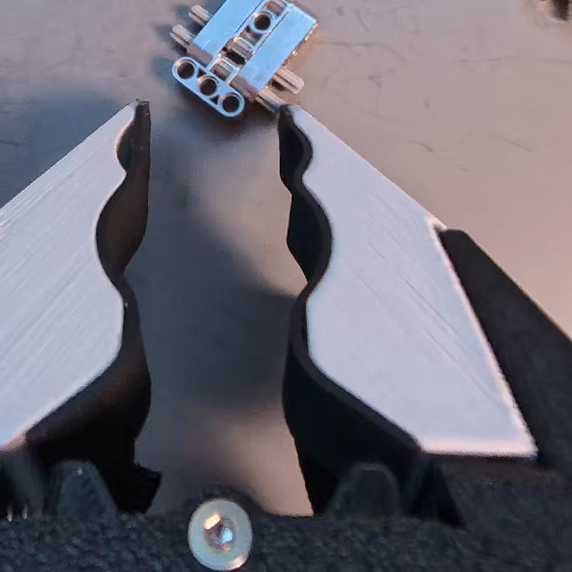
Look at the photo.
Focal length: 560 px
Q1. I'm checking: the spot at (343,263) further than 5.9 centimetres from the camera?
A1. Yep.

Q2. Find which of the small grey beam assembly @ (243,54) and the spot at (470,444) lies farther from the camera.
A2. The small grey beam assembly @ (243,54).

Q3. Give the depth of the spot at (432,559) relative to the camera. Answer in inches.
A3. Roughly 2.3 inches.

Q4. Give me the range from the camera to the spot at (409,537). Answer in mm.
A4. Roughly 59 millimetres.

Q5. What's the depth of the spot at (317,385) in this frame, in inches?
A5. Roughly 3.0 inches.

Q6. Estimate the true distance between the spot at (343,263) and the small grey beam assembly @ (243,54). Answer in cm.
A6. Roughly 8.7 centimetres.

